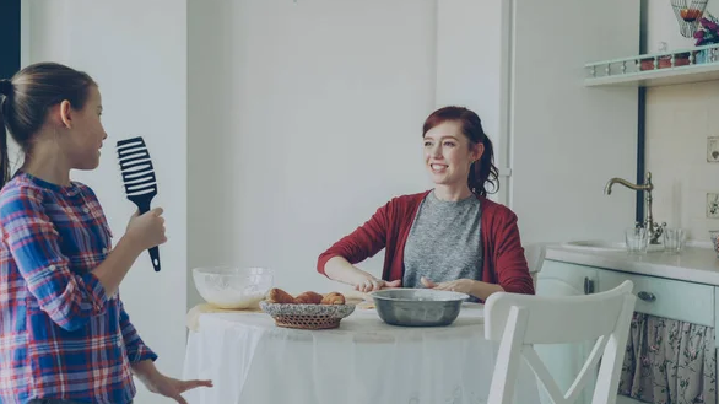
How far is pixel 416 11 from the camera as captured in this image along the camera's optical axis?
11.8 feet

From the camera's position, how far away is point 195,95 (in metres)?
3.22

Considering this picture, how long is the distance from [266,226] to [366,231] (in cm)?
82

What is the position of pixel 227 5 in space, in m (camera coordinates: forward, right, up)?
(3.26, -0.49, 0.74)

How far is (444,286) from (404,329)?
12.9 inches

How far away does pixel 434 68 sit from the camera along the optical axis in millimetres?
3648

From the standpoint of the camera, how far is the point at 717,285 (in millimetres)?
2450

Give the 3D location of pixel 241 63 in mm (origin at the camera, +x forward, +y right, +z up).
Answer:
(3293, -449, 525)

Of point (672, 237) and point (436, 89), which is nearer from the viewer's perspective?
point (672, 237)

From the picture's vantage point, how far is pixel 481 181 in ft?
8.83

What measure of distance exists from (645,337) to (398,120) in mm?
1378

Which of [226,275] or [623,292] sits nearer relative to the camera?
[623,292]

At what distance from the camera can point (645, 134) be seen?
11.2 ft

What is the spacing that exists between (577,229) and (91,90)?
7.21ft

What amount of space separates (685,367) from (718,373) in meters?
0.12

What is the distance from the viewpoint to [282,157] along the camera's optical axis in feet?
11.1

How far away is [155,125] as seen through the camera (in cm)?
296

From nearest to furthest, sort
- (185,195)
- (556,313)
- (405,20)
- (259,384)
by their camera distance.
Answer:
(556,313), (259,384), (185,195), (405,20)

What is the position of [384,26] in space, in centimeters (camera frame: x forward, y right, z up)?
(355, 10, 72)

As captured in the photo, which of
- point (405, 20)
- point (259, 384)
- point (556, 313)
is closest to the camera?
point (556, 313)

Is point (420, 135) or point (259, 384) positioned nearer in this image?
point (259, 384)

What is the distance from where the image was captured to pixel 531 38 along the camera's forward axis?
3.18 metres

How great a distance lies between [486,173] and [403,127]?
37.9 inches
